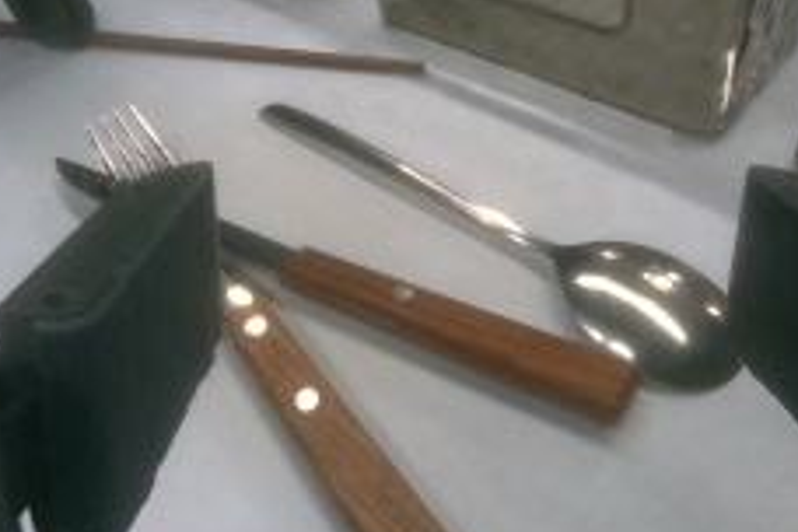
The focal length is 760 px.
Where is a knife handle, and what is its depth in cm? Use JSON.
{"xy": [551, 365], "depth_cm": 18.1}
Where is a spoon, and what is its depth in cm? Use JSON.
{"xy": [645, 302], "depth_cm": 20.5}
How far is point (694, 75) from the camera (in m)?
0.232
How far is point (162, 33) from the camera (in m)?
0.343
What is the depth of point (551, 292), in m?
0.213
